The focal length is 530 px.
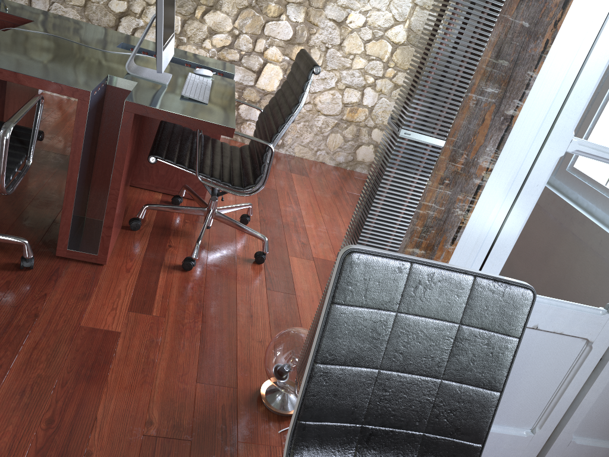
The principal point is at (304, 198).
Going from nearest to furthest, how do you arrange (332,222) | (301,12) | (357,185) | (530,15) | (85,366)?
(530,15), (85,366), (332,222), (301,12), (357,185)

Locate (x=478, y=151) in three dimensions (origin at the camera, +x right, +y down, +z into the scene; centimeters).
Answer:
(42, -11, 126)

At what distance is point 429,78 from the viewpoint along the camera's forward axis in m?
1.17

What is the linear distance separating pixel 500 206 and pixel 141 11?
325 cm

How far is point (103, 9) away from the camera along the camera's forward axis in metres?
3.74

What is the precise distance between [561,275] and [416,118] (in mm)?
671

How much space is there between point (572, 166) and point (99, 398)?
152 cm

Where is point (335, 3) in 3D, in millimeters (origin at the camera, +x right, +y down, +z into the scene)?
(228, -1450, 3914)

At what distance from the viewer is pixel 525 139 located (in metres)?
1.27

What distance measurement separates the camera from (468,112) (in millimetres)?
1217

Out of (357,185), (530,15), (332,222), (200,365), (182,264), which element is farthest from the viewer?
(357,185)

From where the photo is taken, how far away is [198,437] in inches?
63.4

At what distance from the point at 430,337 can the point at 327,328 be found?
22cm

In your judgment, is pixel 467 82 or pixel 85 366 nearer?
pixel 467 82

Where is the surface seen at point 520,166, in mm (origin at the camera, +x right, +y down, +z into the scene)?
(533, -81, 1302)

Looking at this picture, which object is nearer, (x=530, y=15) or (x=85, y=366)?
(x=530, y=15)

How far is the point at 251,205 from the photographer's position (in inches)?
115

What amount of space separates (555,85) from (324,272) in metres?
1.74

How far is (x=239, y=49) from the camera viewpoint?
3973 millimetres

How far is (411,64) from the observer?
123 centimetres

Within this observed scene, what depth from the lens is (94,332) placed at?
1.87 meters

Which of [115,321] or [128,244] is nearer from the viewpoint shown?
[115,321]

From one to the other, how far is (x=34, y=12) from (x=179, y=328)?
1.97m
